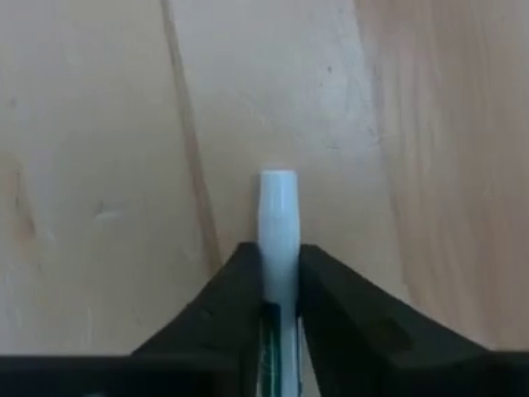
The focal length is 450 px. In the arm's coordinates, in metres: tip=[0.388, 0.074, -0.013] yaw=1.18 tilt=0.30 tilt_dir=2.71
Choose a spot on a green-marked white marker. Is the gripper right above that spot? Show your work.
Green-marked white marker: pixel (275, 230)
Spot straight below the gripper: (278, 257)
Error right in the image ≈ -0.001 m
Error up in the image ≈ 0.008 m
Image right, in the arm's axes = (cos(yaw), sin(yaw)) = (cos(1.18), sin(1.18)) = (0.381, 0.925)
Image up, in the arm's axes = (-sin(yaw), cos(yaw)) = (-0.925, 0.381)
Move = error right * image right + error up * image up = -0.001 * (0.381, 0.925) + 0.008 * (-0.925, 0.381) = (-0.008, 0.002) m
New position = tip + move = (0.388, 0.074) + (-0.008, 0.002) = (0.380, 0.076) m
Distance to move = sqrt((-0.008)^2 + 0.002^2) = 0.008 m
Lined up (within 0.02 m)? 0.008 < 0.02, so yes
